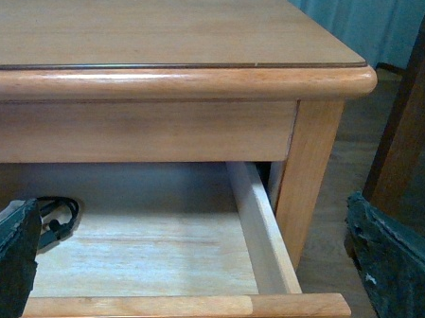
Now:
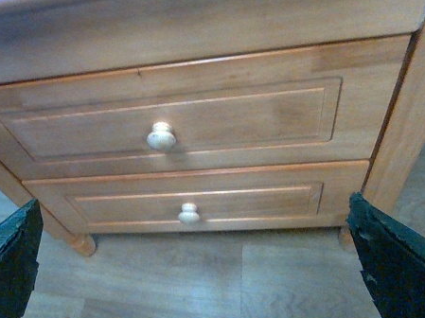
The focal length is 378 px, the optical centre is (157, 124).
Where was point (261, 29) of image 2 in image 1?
[173, 145]
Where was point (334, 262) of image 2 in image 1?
out of view
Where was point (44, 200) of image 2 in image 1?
out of view
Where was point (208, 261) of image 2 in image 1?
out of view
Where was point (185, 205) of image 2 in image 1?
hidden
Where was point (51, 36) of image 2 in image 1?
out of view
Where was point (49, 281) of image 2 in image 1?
out of view
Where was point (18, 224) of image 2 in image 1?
on the gripper
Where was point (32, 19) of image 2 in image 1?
out of view
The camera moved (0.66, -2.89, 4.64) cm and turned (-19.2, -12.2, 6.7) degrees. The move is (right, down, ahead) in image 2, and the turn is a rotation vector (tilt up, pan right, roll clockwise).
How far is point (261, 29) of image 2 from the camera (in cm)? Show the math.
Match in image 1: (173, 145)
Lens distortion: small
Corrected for the turn = (173, 145) rotated by (19.2, 12.2, -6.7) degrees = (253, 7)
Shift in y = 7 − 29 = -22 px
Pixels from centre = 7 − 124 = -117 px
Depth = (focal length × move down − pixels from centre × move ahead) ÷ shift = (378 × (-2.89) − (-117) × 4.64) ÷ (-22) = (-1092.42 − (-542.88)) ÷ (-22) = -549.54 ÷ (-22) = 25.0 cm
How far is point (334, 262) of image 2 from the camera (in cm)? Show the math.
Match in image 1: out of view, so can't triangulate
Estimated depth ≈ 53.6 cm
